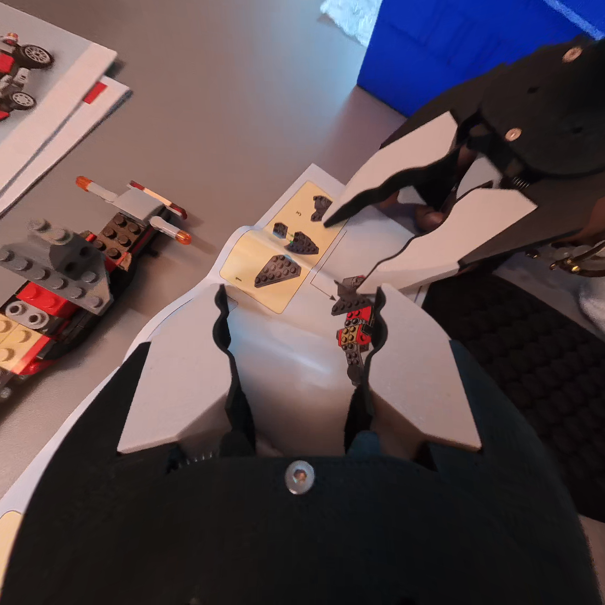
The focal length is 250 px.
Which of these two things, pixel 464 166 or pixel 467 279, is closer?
pixel 464 166

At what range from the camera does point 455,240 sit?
5.13 inches

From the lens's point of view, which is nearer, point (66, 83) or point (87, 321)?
point (87, 321)

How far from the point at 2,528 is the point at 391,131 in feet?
1.15

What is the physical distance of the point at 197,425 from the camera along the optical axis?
2.47 inches

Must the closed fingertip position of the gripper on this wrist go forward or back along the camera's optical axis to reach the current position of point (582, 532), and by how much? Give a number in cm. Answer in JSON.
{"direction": "back", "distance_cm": 9.8}

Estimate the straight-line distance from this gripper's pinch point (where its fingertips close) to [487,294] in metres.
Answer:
0.14

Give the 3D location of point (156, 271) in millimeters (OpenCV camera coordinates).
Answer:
(-81, -17, 142)

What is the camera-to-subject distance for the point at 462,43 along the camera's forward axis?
0.20 metres

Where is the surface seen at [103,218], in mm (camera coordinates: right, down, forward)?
(-112, -47, 143)

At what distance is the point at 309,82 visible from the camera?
23.5 cm

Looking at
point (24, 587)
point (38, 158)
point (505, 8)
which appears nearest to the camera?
point (24, 587)

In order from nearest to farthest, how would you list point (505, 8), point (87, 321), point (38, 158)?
point (87, 321) < point (38, 158) < point (505, 8)

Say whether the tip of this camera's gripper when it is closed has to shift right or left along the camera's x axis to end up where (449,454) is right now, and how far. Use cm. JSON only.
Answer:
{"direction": "right", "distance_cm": 3.4}

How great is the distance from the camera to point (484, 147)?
5.52 inches

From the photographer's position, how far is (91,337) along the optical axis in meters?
0.12

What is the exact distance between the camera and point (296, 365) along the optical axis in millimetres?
144

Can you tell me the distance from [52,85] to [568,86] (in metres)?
0.28

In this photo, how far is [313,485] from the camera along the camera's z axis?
0.05m

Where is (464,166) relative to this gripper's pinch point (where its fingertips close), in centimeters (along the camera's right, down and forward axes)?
(10.3, -7.6, 1.6)

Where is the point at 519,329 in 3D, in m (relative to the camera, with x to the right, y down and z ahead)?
(0.149, 0.018, 0.174)

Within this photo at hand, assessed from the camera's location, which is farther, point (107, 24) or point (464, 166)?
point (107, 24)

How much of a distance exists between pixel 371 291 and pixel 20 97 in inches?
9.43

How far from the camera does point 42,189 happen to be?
0.458 ft

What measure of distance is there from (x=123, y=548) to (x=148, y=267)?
0.424 feet

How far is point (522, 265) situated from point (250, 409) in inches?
10.21

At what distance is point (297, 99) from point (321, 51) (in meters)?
0.09
